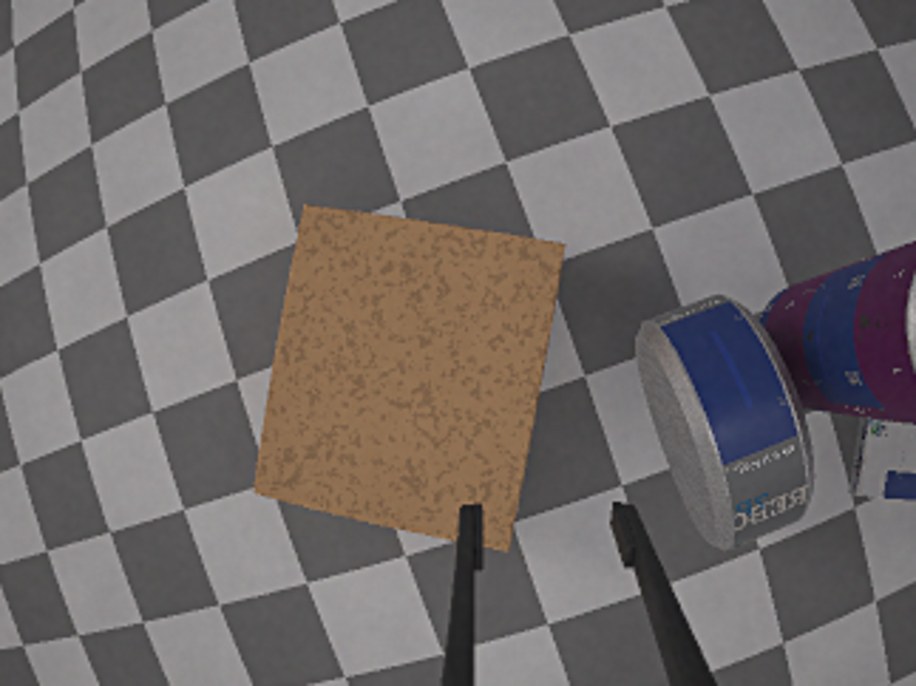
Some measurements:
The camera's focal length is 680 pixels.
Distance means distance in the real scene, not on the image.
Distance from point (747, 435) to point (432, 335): 11.8 cm
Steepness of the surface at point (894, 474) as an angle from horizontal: 0°
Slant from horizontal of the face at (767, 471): 17°
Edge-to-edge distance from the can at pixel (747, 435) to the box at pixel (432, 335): 3.1 cm
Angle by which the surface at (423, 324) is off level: 0°
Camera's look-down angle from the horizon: 82°
